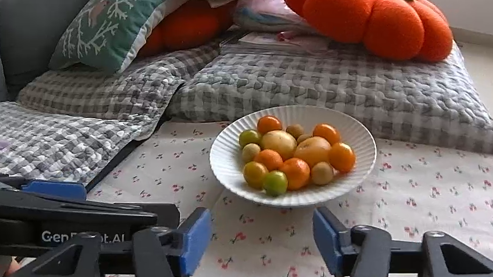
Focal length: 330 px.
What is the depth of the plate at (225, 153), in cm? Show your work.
Physical span ~ 20.8 cm
Edge pixels: (210, 156), (375, 156)
Span in pixels = 375 - 210 = 165 px
Depth = focal length * physical span / span in pixels = 330 * 20.8 / 165 = 41.6 cm
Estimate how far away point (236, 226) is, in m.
0.369
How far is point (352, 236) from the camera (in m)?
0.096
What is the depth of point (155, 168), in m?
0.474
